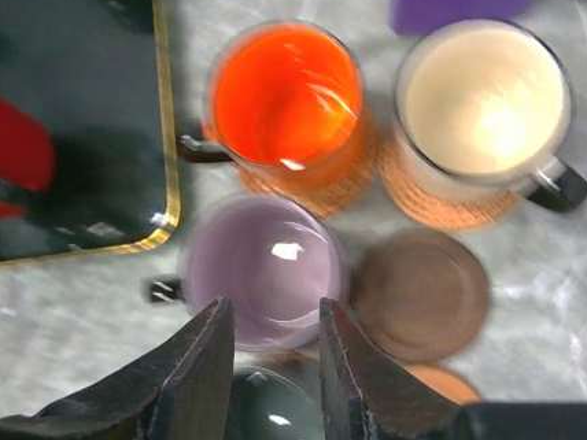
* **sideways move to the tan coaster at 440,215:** Right by 4.1 inches.
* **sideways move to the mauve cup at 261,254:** Left by 0.8 inches.
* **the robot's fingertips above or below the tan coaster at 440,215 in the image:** Below.
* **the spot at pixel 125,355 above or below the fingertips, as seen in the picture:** Below.
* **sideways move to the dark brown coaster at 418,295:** Right by 3.5 inches.
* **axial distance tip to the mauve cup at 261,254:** 6.2 inches.
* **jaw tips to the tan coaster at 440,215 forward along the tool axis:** 6.6 inches.
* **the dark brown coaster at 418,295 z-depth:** 14.3 inches.
